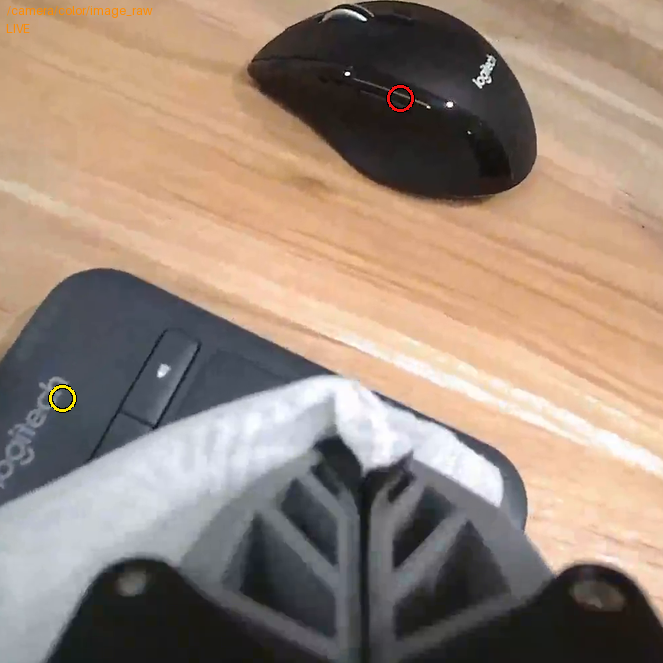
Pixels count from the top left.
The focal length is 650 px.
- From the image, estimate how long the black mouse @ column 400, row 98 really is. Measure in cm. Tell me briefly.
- Approximately 9.5 centimeters.
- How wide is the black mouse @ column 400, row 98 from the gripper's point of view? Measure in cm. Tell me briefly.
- Looks like 6.4 centimeters.
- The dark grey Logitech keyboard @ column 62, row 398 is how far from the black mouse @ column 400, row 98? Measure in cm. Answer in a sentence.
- That's roughly 13.2 centimeters.
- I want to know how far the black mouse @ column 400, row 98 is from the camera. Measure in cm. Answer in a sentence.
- I'd estimate 20.6 centimeters.
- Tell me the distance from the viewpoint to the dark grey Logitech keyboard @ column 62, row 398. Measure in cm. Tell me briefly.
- About 14.9 centimeters from the camera.
